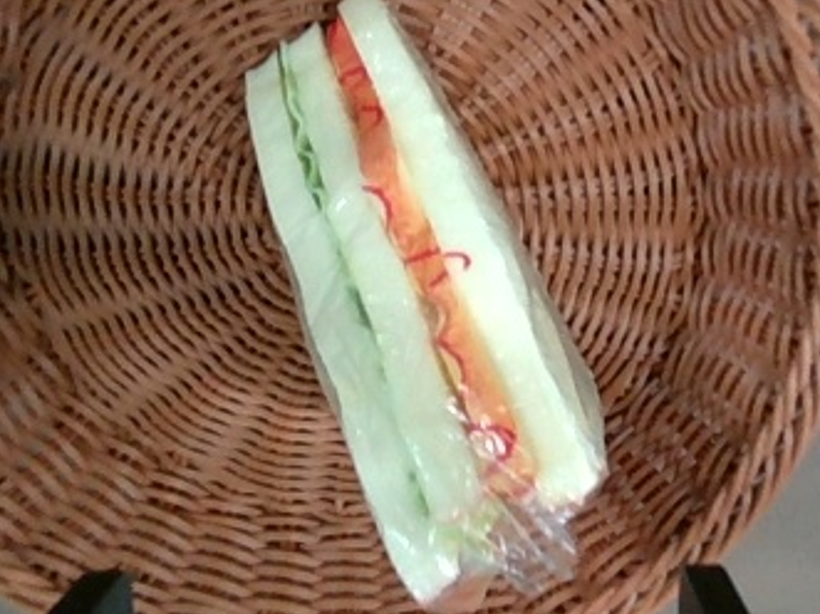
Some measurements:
The sandwich, the basket @ 40,224: which is bigger in real life? the basket
Look at the basket @ 40,224: is the sandwich to its left or its right in the photo? right
In the picture, does the path from the sandwich to the basket @ 40,224 go down or up? up
